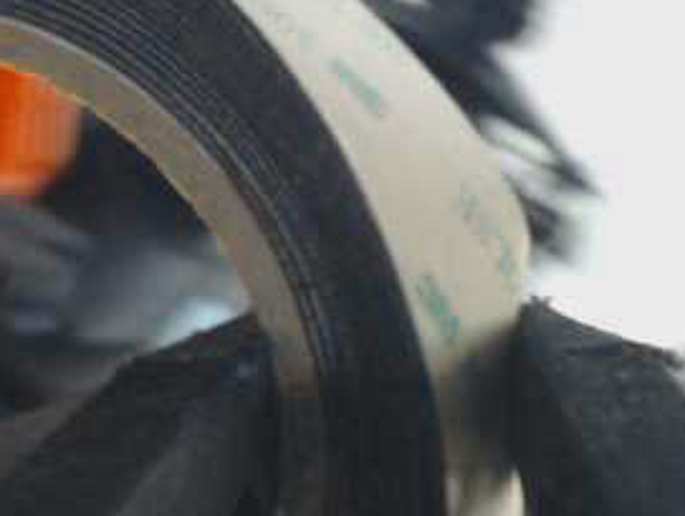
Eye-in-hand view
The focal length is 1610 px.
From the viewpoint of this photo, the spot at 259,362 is 14.0 cm away.
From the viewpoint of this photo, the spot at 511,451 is 15.6 cm away.
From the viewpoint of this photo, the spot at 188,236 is 76.8 cm away.
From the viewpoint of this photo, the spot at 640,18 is 105.5 cm away.
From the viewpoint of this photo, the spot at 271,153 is 13.4 cm away.
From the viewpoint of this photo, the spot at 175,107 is 13.6 cm away.
